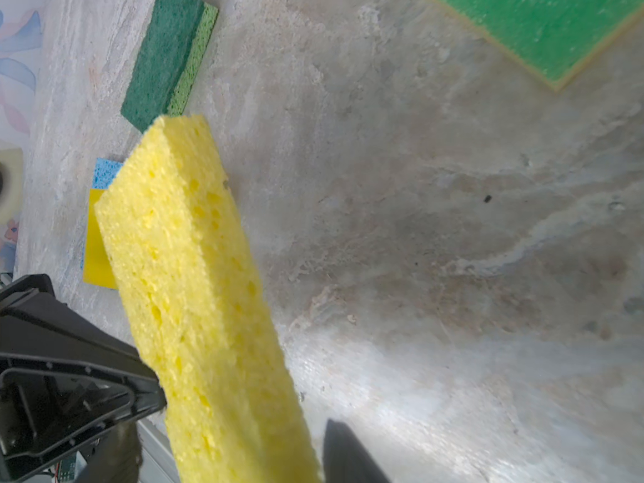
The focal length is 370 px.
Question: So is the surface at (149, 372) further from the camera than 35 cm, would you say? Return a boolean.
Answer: false

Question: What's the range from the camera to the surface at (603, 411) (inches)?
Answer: 7.0 in

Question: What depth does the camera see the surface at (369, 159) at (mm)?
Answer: 227 mm

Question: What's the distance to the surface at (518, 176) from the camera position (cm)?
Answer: 19.4 cm

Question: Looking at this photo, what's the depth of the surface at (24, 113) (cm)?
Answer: 52.7 cm

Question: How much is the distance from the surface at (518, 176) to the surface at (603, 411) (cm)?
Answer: 9.3 cm

